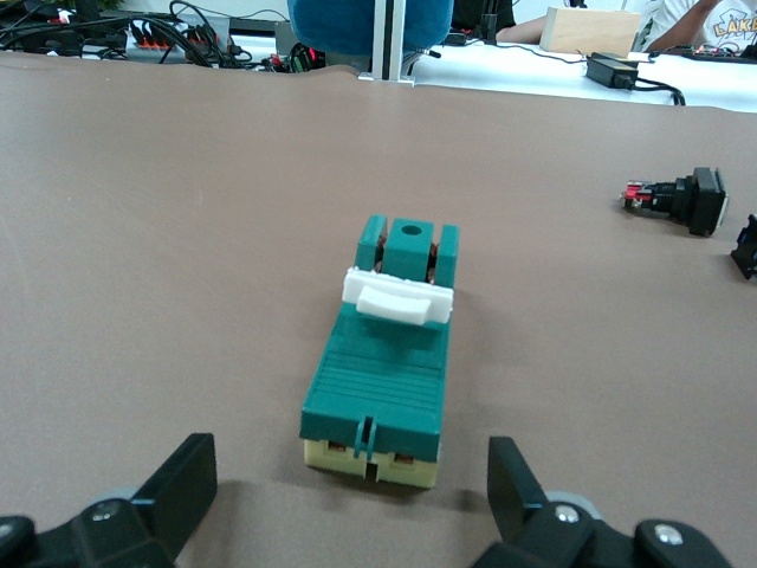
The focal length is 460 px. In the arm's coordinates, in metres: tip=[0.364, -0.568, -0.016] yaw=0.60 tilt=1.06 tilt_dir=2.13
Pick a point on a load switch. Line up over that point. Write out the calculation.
Load switch: at (381, 354)
Going straight down, the gripper lands at: (353, 462)
Error right in the image: about 0.008 m
Error up in the image: about 0.017 m
Image right, in the arm's axes = (cos(yaw), sin(yaw)) = (cos(0.60), sin(0.60)) = (0.825, 0.565)
Image up, in the arm's axes = (-sin(yaw), cos(yaw)) = (-0.565, 0.825)
Move = error right * image right + error up * image up = 0.008 * (0.825, 0.565) + 0.017 * (-0.565, 0.825) = (-0.003, 0.019) m
Goal = tip + move = (0.364, -0.568) + (-0.003, 0.019) = (0.361, -0.549) m
Length of the move = sqrt((-0.003)^2 + 0.019^2) = 0.019 m
Lined up already (within 0.02 m)? 0.019 < 0.02, so yes
